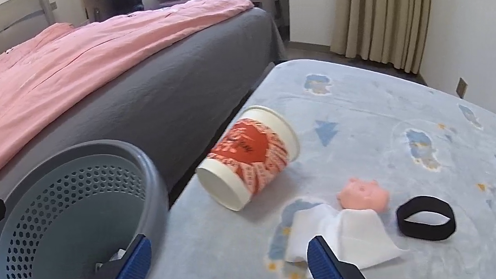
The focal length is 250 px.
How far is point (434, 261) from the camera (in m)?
0.164
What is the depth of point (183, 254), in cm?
20.5
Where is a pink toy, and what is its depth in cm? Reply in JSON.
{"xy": [357, 195], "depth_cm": 20.1}
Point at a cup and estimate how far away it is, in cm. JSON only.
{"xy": [260, 144], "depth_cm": 21.0}
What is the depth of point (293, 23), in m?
1.692
